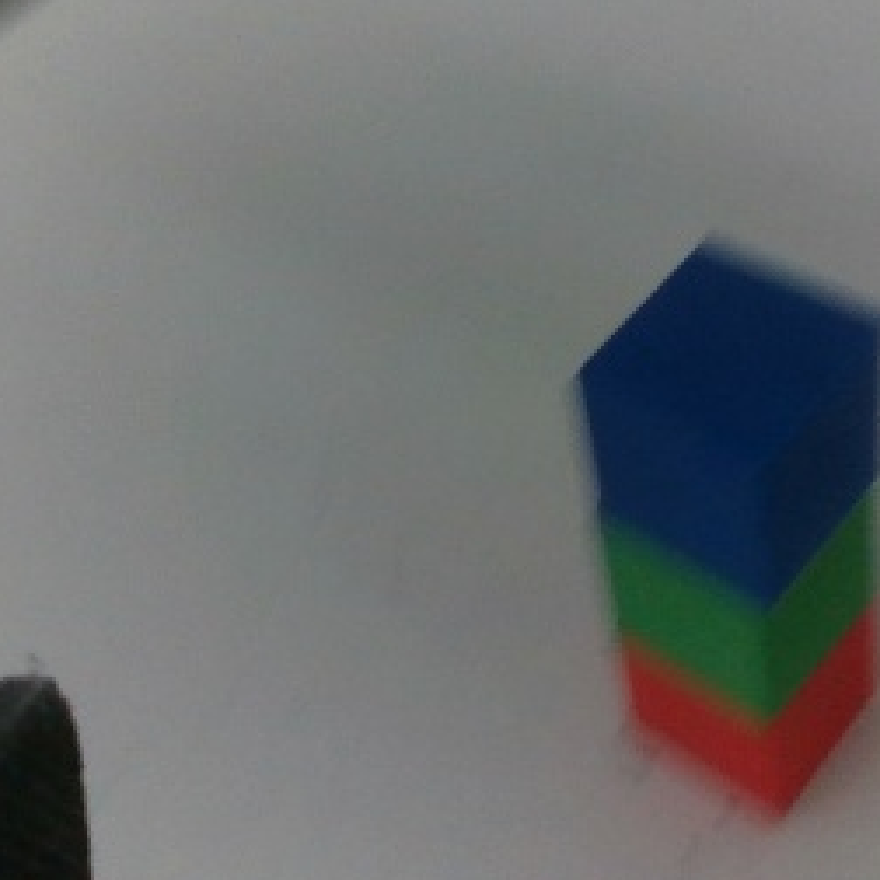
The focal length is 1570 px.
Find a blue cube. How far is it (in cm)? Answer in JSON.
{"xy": [738, 413], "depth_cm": 33.0}
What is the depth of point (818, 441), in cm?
33.8
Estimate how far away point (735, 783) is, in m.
0.43
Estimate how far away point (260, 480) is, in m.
0.53
